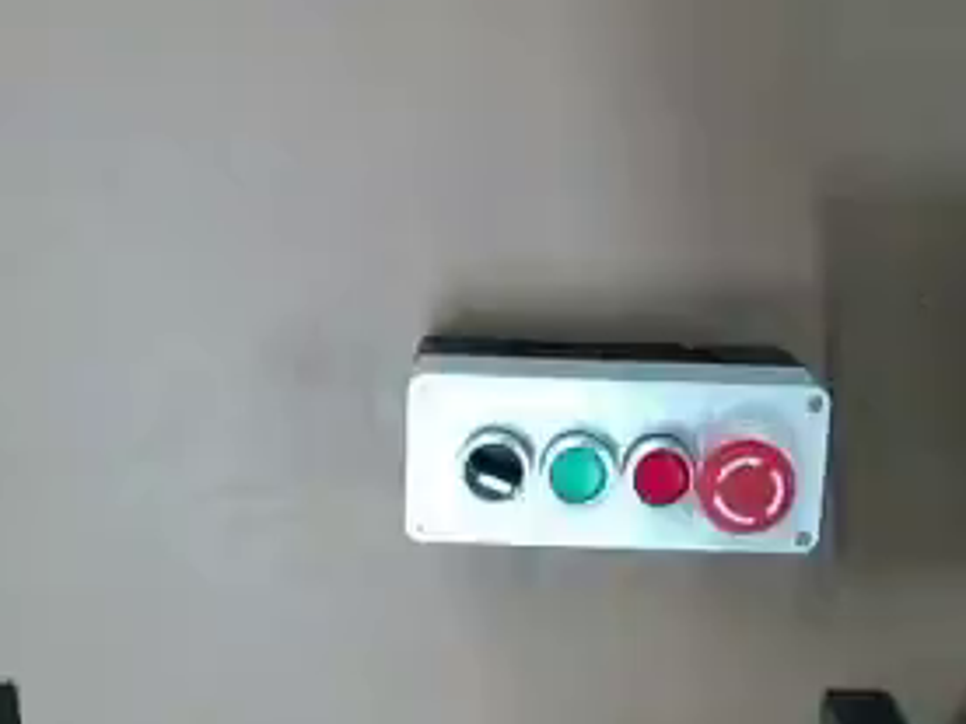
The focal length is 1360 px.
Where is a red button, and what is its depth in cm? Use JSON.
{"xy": [750, 487], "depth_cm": 53.1}
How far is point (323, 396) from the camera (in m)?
0.61
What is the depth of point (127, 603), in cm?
62.8
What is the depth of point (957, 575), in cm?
63.2
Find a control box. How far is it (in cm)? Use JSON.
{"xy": [561, 445], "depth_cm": 54.1}
